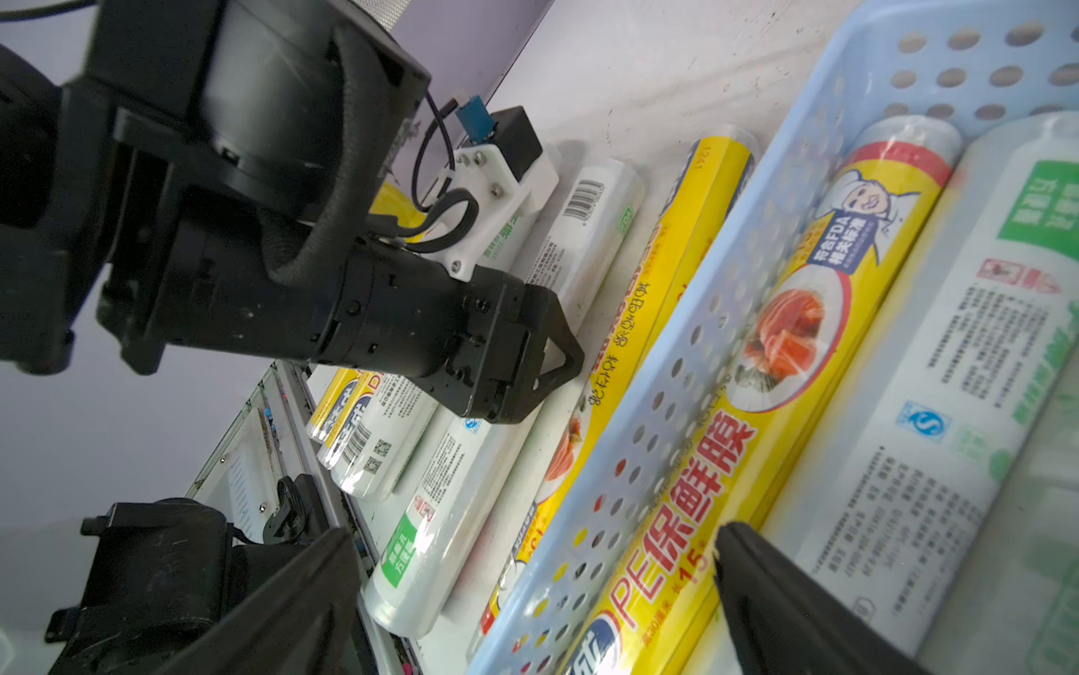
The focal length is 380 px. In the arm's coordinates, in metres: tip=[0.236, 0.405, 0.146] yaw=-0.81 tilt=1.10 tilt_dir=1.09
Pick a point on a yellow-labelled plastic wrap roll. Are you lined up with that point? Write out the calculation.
Yellow-labelled plastic wrap roll: pixel (657, 603)
Going straight down, the gripper lands at: (647, 557)
Error right in the image ≈ 0.002 m
Error up in the image ≈ -0.016 m
Image right, in the arm's axes = (cos(yaw), sin(yaw)) = (cos(-0.81), sin(-0.81)) = (0.689, -0.724)
Image up, in the arm's axes = (-sin(yaw), cos(yaw)) = (0.724, 0.689)
Move = error right · image right + error up · image up = 0.002 · (0.689, -0.724) + (-0.016) · (0.724, 0.689) = (-0.010, -0.012) m
New position = tip + move = (0.236, 0.405) + (-0.010, -0.012) = (0.226, 0.393) m
Length of the move = √((-0.010)² + (-0.012)²) = 0.016 m
Lined up (within 0.02 m)? 0.016 < 0.02, so yes
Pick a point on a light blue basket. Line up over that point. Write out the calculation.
Light blue basket: pixel (975, 64)
Going straight down, the gripper lands at: (647, 557)
Error right in the image ≈ 0.160 m
Error up in the image ≈ 0.152 m
Image right, in the arm's axes = (cos(yaw), sin(yaw)) = (cos(-0.81), sin(-0.81)) = (0.689, -0.724)
Image up, in the arm's axes = (-sin(yaw), cos(yaw)) = (0.724, 0.689)
Move = error right · image right + error up · image up = 0.160 · (0.689, -0.724) + 0.152 · (0.724, 0.689) = (0.220, -0.011) m
New position = tip + move = (0.236, 0.405) + (0.220, -0.011) = (0.456, 0.394) m
Length of the move = √(0.220² + (-0.011)²) = 0.220 m
Lined up before the move (within 0.02 m)? 0.220 ≥ 0.02, so no
